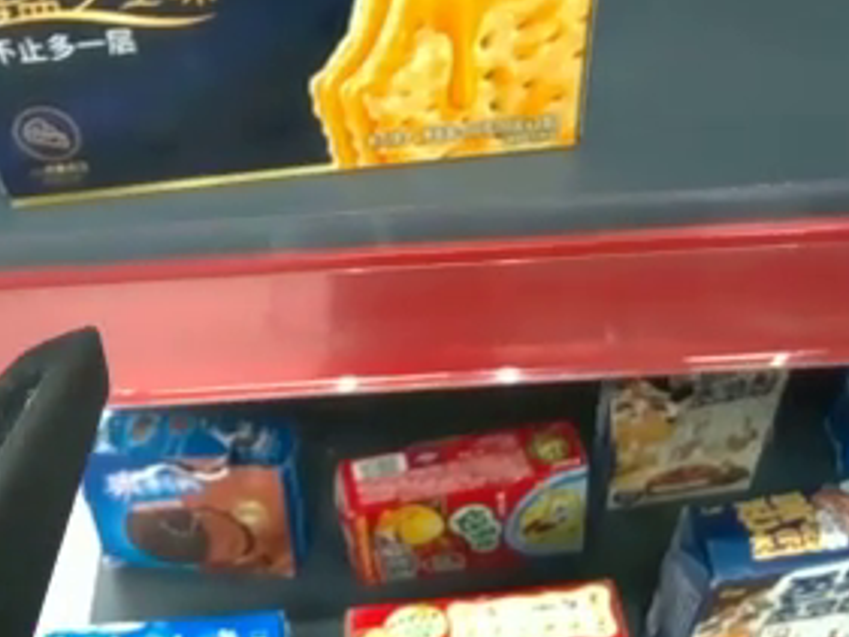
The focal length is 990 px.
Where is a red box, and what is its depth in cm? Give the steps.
Position in the image: (466, 502)
Endpoints: (342, 522), (584, 486)
Size in the image = sqrt((584 - 342)^2 + (522 - 486)^2) = 245 px
Actual size: about 14.9 cm
Depth = focal length * actual size / size in the image = 990 * 14.9 / 245 = 60.2 cm
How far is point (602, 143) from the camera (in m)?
0.278
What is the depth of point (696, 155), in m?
0.271
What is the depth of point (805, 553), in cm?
47.4
